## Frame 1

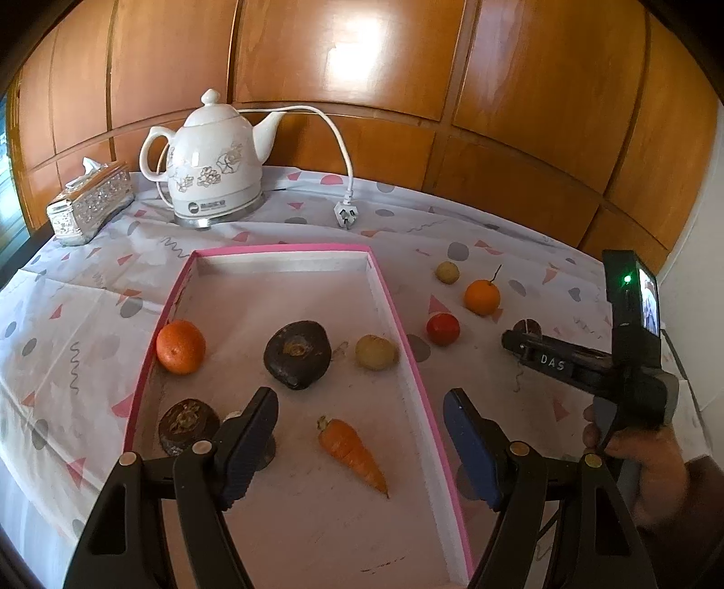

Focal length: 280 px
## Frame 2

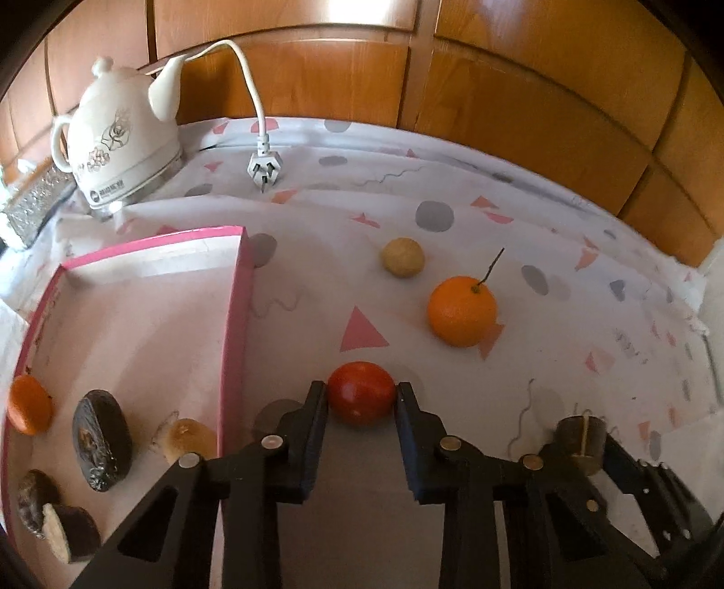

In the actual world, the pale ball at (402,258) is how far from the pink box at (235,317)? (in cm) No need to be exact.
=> 10
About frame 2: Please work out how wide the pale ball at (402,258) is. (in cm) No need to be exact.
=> 3
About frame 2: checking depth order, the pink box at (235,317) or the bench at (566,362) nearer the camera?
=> pink box
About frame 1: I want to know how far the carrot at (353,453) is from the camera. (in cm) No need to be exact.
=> 15
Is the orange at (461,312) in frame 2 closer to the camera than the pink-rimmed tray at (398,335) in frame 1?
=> yes
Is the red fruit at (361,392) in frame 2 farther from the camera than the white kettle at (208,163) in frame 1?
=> no
